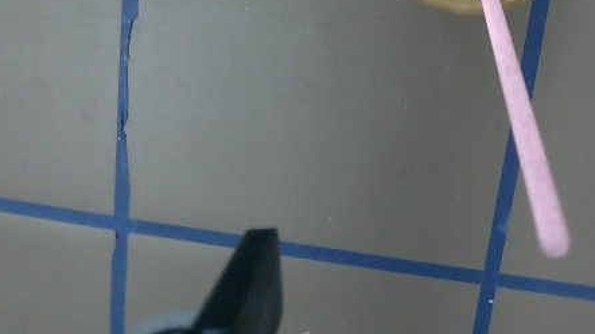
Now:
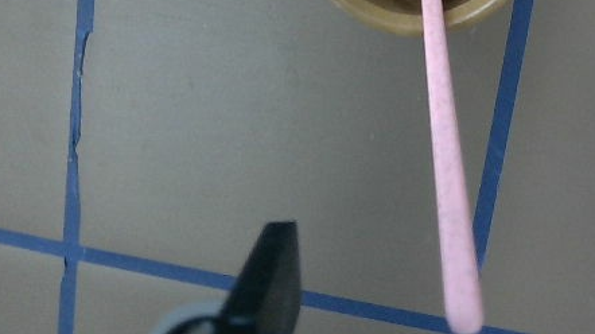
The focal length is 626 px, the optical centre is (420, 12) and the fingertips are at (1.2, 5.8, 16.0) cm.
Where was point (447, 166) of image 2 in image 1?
[524, 122]
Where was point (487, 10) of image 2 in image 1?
out of view
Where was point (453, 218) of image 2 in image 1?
[536, 165]
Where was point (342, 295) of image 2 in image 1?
[376, 253]
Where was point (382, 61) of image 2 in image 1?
[414, 37]
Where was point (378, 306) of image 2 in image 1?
[411, 261]
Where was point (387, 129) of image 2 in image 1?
[419, 99]
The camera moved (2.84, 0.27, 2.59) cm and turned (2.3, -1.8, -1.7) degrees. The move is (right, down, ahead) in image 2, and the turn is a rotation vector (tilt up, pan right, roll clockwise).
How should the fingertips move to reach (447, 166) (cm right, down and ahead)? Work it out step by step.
In image 1: (524, 122)
Lens distortion: small
With the camera's turn undone = (524, 122) rotated by (-2.3, 1.8, 1.7) degrees = (542, 152)
Disparity in x = 542 − 447 = 95 px
Pixels from centre = 542 − 420 = 122 px
Depth = (focal length × move right − pixels from centre × move ahead) / disparity = (626 × 2.84 − 122 × 2.59) / 95 = (1777.84 − 315.98) / 95 = 1461.86 / 95 = 15.4 cm
Right of the camera = (x − centre x) × depth / focal length = (447 − 420) × 15.4 / 626 = 0.7 cm
Down from the camera = (y − centre y) × depth / focal length = (166 − 12) × 15.4 / 626 = 3.8 cm
Offset = (right, down, depth) − fingertips = (0.7, 3.8, 15.4) − (1.2, 5.8, 16.0) = (-0.5, -2.0, -0.6) cm
Between the fingers? no
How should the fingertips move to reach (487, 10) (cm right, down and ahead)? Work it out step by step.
In image 1: out of view, so can't triangulate
Depth ≈ 20.0 cm
Right of the camera = (x − centre x) × depth / focal length = (487 − 420) × 20.0 / 626 = 2.1 cm
Down from the camera = (y − centre y) × depth / focal length = (10 − 12) × 20.0 / 626 = -0.1 cm
Offset = (right, down, depth) − fingertips = (2.1, -0.1, 20.0) − (1.2, 5.8, 16.0) = (0.9, -5.9, 4.0) cm
Between the fingers? no
